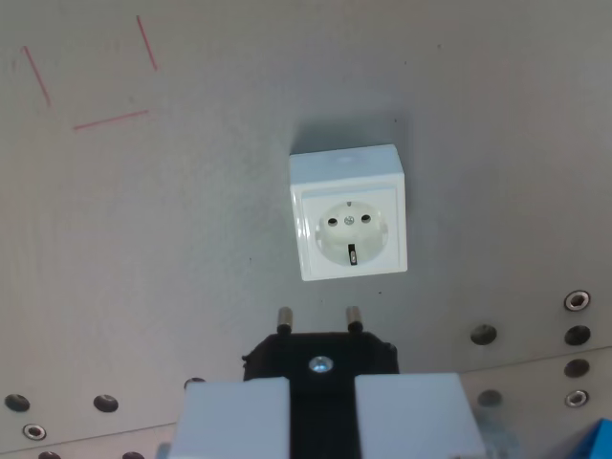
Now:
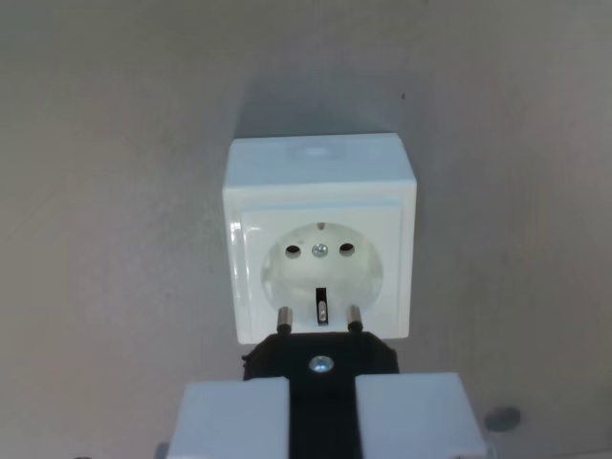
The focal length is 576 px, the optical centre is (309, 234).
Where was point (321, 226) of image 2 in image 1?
[349, 203]
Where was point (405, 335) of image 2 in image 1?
[405, 270]
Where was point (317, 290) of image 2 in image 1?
[349, 245]
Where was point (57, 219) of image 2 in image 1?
[181, 213]
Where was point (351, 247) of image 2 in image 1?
[368, 217]
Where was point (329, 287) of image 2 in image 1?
[356, 243]
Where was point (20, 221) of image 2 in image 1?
[157, 216]
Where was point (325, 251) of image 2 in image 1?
[352, 221]
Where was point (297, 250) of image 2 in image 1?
[335, 221]
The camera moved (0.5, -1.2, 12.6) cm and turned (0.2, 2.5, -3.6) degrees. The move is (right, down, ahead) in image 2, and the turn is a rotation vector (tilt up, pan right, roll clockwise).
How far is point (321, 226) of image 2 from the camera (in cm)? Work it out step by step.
Match in image 1: (349, 203)
Lens distortion: small
Corrected for the turn = (349, 203) rotated by (-0.2, -2.5, 3.6) degrees = (326, 207)
Disparity in y = 207 - 226 = -19 px
Pixels from centre = 207 - 234 = -27 px
Depth = (focal length · move down - pixels from centre · move ahead) / disparity = (576 · (-1.2) - (-27) · 12.6) / (-19) = (-691.2 - (-340.2)) / (-19) = -351 / (-19) = 18.5 cm
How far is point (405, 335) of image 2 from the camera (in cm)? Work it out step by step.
Match in image 1: (405, 270)
Lens distortion: small
Corrected for the turn = (405, 270) rotated by (-0.2, -2.5, 3.6) degrees = (377, 277)
Disparity in y = 277 - 335 = -58 px
Pixels from centre = 277 - 234 = 43 px
Depth = (focal length · move down - pixels from centre · move ahead) / disparity = (576 · (-1.2) - 43 · 12.6) / (-58) = (-691.2 - 541.8) / (-58) = -1233 / (-58) = 21.3 cm
